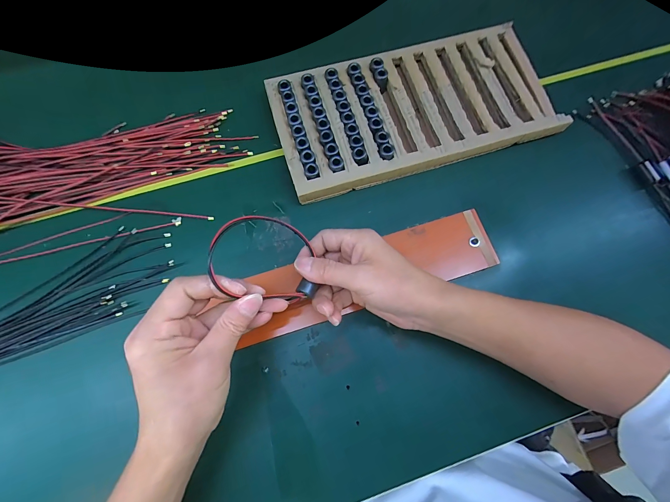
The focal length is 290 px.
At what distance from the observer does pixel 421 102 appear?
0.389 m

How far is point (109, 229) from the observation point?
1.148ft

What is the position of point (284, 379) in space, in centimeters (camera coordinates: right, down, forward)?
(-5.4, 13.6, 31.1)

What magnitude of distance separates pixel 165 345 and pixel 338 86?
0.347 m

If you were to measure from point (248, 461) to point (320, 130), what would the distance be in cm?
36.6

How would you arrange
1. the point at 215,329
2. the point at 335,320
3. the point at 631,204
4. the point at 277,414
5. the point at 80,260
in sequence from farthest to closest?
the point at 631,204 > the point at 80,260 > the point at 277,414 > the point at 335,320 > the point at 215,329

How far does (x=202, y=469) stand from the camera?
0.911 feet

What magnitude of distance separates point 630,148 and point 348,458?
517 millimetres

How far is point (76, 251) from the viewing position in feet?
1.124

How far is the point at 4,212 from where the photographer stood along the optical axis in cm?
33.7

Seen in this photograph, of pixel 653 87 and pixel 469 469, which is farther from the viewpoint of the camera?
pixel 653 87

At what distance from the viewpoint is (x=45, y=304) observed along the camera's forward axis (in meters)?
0.324

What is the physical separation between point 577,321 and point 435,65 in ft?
1.157

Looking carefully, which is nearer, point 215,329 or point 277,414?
point 215,329

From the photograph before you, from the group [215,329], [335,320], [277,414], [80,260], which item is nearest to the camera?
[215,329]

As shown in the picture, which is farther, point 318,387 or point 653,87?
point 653,87

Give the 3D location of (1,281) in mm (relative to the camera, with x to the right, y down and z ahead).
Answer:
(-376, 35, 331)

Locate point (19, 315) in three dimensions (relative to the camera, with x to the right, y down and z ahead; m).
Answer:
(-0.344, 0.070, 0.320)

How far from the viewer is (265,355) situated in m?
0.316

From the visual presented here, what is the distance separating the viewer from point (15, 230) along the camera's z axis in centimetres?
34.3

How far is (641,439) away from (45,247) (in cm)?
62.5

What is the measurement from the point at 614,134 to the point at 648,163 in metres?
0.055

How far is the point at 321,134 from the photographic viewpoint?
0.357 m
